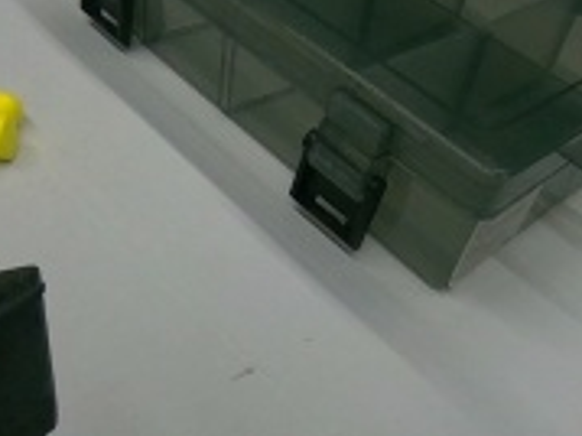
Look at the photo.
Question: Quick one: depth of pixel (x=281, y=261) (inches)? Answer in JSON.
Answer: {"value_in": 7.8}

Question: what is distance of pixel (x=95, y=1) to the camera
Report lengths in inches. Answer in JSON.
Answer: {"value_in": 10.2}

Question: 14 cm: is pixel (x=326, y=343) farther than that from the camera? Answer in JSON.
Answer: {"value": true}

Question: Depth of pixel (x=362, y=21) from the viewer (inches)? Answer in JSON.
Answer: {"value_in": 10.3}

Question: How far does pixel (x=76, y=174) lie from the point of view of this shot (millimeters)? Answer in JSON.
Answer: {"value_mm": 212}

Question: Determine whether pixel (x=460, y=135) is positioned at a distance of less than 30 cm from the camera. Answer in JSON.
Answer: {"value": true}

